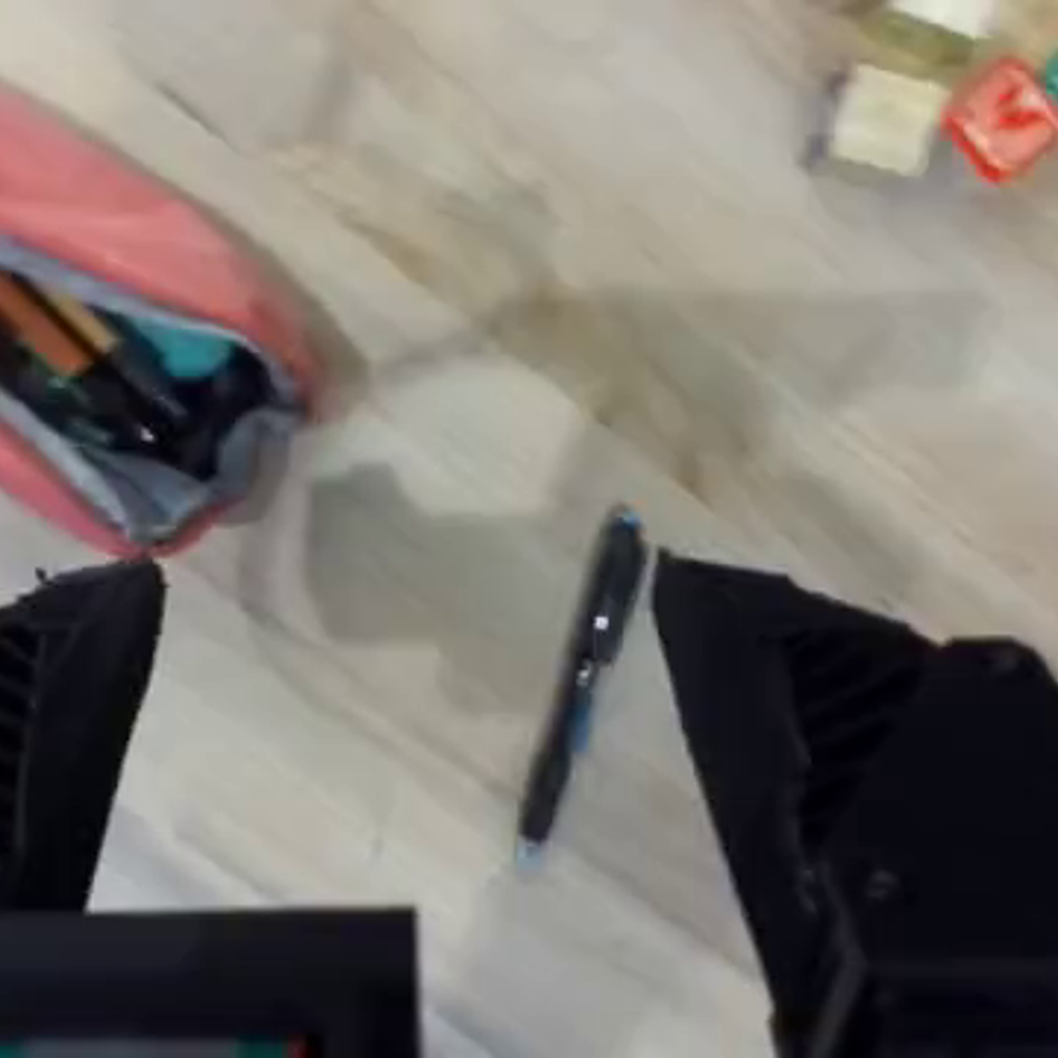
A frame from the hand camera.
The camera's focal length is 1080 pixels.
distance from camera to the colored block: 34 cm
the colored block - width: 3 cm
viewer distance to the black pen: 40 cm
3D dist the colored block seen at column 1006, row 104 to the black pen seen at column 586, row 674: 23 cm
